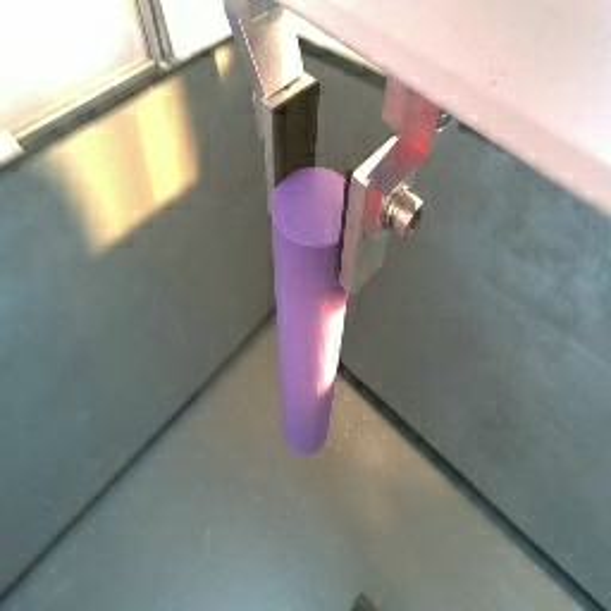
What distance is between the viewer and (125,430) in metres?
0.342

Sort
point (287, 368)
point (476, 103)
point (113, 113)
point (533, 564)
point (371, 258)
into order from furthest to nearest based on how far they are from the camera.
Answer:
point (113, 113) → point (533, 564) → point (287, 368) → point (371, 258) → point (476, 103)

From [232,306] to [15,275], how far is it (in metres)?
0.188

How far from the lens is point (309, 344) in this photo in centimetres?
17.1

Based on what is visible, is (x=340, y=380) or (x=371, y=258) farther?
(x=340, y=380)

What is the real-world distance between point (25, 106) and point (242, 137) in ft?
1.808

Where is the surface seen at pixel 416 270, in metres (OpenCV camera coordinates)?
(0.110, -0.026, 0.347)

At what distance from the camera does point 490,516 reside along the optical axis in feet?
1.040

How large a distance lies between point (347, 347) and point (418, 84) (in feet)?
1.024

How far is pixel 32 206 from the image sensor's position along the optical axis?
0.306 metres

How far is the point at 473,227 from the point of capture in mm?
323

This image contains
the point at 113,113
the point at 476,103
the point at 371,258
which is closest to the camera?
the point at 476,103

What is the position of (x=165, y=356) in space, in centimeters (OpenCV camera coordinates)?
(-12.8, 3.5, 36.1)

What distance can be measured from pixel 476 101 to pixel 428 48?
1.2 cm

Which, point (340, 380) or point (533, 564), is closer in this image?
point (533, 564)

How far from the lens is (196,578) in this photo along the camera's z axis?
0.301m

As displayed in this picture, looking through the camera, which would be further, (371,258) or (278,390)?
(278,390)

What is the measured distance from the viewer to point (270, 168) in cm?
14.5

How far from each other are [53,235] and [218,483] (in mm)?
215

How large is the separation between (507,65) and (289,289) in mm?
98

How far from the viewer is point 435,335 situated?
1.108 feet

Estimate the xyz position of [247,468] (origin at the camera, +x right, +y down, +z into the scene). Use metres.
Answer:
(-0.047, 0.111, 0.344)

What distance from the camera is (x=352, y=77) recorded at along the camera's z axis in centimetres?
37.8
